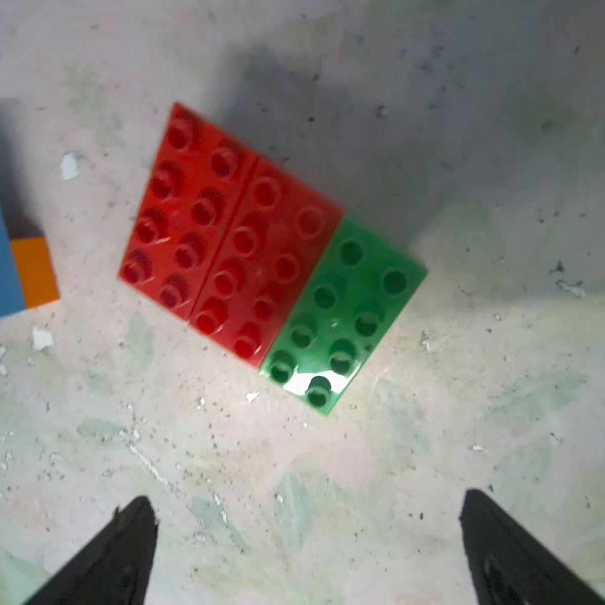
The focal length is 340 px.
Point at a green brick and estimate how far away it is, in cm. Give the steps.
Location: (364, 280)
Edges: (302, 292), (378, 343)
Span in the image = √((378 - 302)² + (343 - 292)²) = 92 px
Actual span ≈ 3.0 cm
Distance = focal length · actual span / span in the image = 340 · 3.0 / 92 = 11.1 cm
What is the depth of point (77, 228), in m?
0.175
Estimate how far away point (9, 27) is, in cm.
15.5
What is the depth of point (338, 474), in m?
0.183
